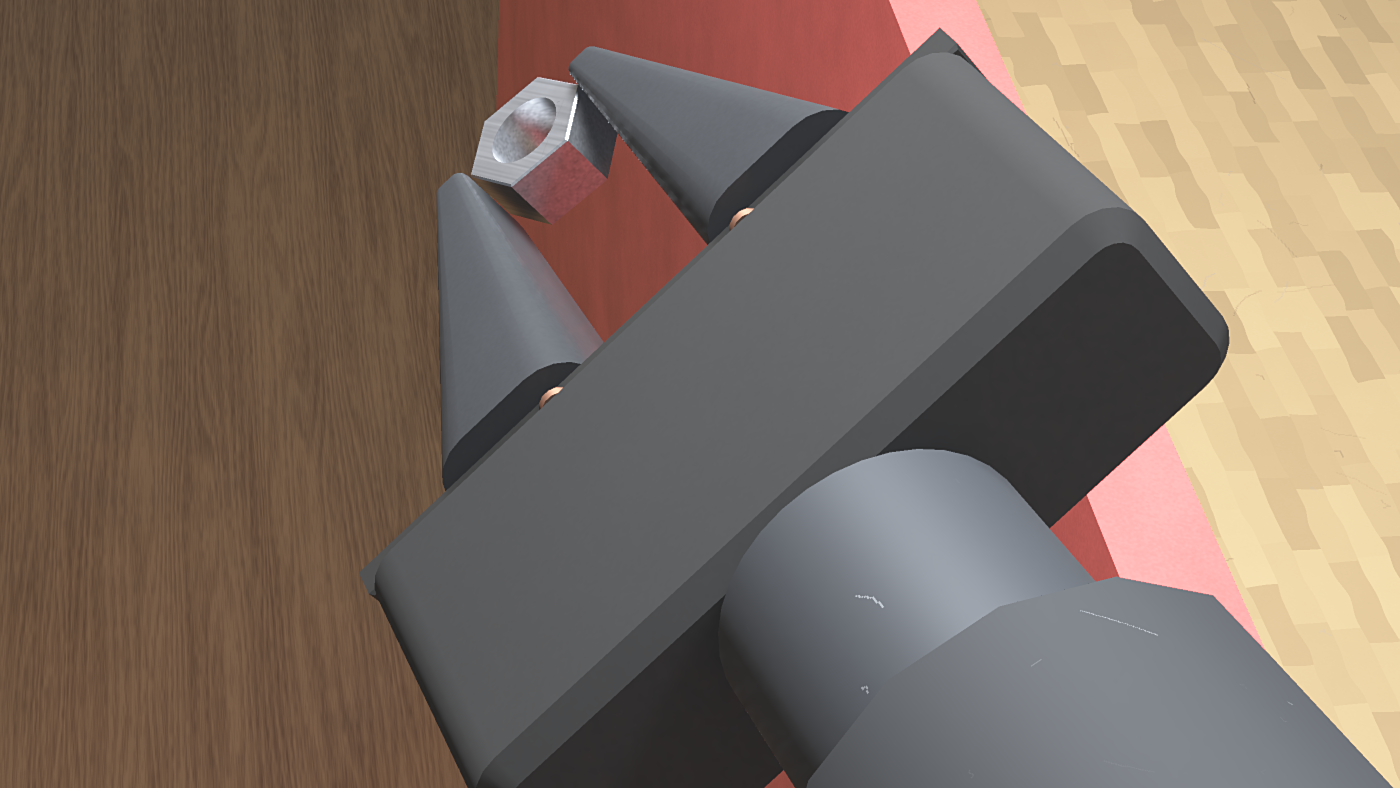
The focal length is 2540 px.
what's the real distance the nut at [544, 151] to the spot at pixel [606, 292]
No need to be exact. 670 millimeters
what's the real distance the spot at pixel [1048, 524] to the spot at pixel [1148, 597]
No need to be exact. 54 millimeters
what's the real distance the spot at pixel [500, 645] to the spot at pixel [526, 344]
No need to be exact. 51 millimeters
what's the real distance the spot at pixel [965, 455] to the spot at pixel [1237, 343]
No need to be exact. 574 millimeters
